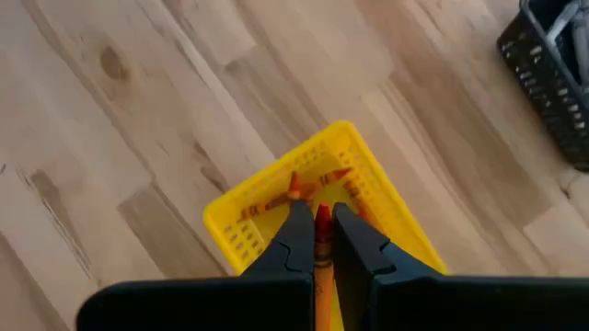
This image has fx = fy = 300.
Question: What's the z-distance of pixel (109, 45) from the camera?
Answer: 9.9 inches.

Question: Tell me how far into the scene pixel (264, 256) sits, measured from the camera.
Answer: Close to 2.6 inches.

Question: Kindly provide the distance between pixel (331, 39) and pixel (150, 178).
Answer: Close to 7.6 inches.

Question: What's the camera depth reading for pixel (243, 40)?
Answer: It's 9.9 inches away.

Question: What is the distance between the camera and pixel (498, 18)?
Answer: About 9.9 inches.

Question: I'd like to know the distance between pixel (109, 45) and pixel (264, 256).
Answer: approx 10.6 inches

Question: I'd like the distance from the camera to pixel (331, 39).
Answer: Depth: 9.9 inches.

